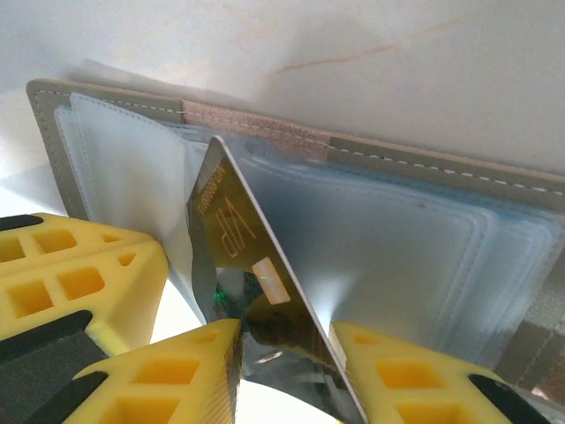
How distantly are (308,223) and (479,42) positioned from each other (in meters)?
0.05

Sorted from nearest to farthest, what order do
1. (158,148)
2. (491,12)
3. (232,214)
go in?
(491,12) → (232,214) → (158,148)

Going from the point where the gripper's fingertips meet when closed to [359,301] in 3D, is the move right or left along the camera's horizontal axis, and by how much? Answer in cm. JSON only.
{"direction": "right", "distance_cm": 2.1}

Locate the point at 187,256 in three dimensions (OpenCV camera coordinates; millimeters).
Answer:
(-31, 15, 114)

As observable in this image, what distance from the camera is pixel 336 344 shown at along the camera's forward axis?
8.2 cm

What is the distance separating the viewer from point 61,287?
8.9 cm

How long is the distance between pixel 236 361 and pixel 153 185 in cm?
5.9

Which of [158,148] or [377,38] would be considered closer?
[377,38]

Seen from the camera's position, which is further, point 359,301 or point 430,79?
point 359,301

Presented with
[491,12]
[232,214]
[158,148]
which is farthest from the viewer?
[158,148]

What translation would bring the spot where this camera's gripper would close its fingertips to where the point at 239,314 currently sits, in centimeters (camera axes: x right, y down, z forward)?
(-1.3, -0.6, 0.2)

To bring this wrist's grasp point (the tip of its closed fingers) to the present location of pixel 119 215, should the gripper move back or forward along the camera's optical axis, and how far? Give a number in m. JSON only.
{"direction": "forward", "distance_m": 0.033}

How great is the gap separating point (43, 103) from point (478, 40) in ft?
0.43

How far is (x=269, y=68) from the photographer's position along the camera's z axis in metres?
0.08

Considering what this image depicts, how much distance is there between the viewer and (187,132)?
0.318ft

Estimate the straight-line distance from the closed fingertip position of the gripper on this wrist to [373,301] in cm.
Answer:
2.6

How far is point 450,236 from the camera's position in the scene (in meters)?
0.08

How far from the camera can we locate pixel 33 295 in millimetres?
88

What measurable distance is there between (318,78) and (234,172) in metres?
0.03

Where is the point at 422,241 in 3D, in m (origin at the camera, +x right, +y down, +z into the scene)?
(0.033, 0.007, 0.080)

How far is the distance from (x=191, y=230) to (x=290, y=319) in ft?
0.14

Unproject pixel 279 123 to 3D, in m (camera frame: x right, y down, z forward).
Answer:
(0.000, -0.022, 0.085)

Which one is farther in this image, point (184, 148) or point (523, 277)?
point (184, 148)

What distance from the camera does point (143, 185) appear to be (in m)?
0.11

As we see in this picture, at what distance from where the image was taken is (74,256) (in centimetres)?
9.9

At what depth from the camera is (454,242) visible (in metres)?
0.08

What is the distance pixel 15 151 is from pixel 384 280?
6.40 inches
